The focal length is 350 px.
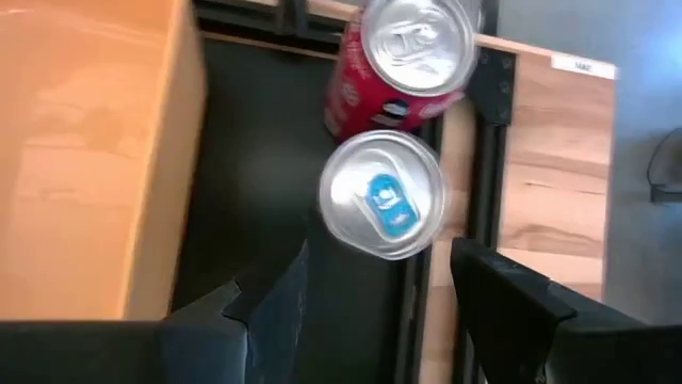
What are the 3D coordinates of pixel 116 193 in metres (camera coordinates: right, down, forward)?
(-0.157, 0.000, 0.235)

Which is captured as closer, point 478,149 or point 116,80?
point 116,80

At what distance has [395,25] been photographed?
6.12 inches

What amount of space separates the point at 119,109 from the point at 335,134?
0.495 ft

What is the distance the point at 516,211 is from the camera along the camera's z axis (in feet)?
0.97

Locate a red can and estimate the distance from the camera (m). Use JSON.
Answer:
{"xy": [400, 64], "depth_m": 0.155}

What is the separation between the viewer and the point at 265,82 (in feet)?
0.86

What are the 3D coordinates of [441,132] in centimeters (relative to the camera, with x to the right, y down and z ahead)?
(7.5, -4.8, 26.9)

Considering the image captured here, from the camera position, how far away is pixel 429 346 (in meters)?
0.27

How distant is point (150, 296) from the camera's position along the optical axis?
0.588 ft

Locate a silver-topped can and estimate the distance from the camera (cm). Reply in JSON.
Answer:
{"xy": [383, 194], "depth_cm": 14.0}

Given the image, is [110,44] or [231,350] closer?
[231,350]

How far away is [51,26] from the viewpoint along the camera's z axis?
23.3 cm

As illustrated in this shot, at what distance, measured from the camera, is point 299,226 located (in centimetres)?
26.2

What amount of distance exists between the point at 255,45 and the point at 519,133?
233 millimetres

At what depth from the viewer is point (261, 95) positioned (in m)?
0.26

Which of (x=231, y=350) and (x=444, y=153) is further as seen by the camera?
(x=444, y=153)

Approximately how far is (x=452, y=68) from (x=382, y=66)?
0.112ft

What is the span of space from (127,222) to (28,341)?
0.23 meters
